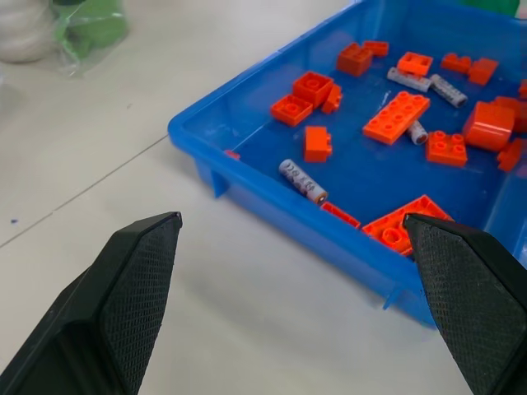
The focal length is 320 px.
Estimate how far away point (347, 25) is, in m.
0.350
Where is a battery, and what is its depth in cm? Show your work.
Position in the image: (290, 169)
Edges: (281, 162), (323, 201)
Size in pixels = √((323 − 281)² + (201 − 162)²) = 57 px
Real size ≈ 4.7 cm
Depth = focal length × real size / size in pixels = 320 × 4.7 / 57 = 26.4 cm
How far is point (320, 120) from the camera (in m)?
0.314
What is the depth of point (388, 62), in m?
0.376
